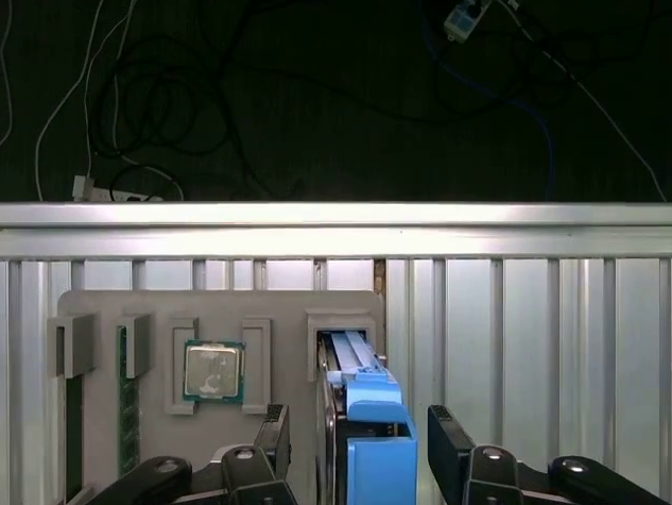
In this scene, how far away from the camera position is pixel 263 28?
1113mm

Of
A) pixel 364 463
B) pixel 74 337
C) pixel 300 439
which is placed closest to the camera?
pixel 364 463

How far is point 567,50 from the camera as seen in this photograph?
113.9 centimetres

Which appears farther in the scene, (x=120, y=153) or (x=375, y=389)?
(x=120, y=153)

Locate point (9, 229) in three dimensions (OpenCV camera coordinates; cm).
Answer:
(-21.4, -1.5, 27.3)

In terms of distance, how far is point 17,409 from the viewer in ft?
0.889

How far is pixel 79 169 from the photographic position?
1.110 m

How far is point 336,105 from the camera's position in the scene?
112.1 cm

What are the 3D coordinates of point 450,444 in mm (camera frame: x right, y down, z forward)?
(32, 54, 117)

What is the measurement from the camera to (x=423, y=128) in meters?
1.131

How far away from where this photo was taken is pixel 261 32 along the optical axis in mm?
1113

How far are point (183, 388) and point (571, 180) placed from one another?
3.917 feet

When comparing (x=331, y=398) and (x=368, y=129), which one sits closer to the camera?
(x=331, y=398)

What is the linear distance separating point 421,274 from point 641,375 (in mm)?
170

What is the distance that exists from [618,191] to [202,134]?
1147 millimetres

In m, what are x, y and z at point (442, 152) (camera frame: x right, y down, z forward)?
(0.286, -0.269, 1.133)

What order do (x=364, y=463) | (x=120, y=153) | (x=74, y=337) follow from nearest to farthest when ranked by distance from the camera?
(x=364, y=463) < (x=74, y=337) < (x=120, y=153)

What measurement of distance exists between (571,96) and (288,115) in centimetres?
77.7

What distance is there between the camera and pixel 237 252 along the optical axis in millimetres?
278

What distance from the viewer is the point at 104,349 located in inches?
10.39

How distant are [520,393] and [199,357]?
8.44 inches

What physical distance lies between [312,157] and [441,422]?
1.038 metres

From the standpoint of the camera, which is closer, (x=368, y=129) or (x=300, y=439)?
(x=300, y=439)
